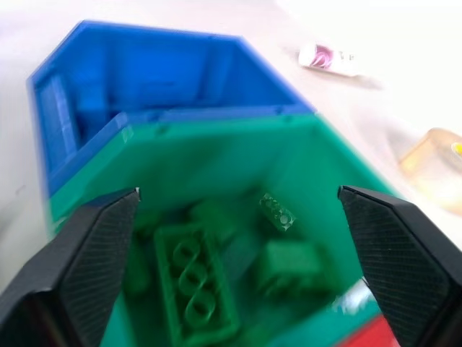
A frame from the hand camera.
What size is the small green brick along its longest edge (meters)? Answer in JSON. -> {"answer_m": 0.032}
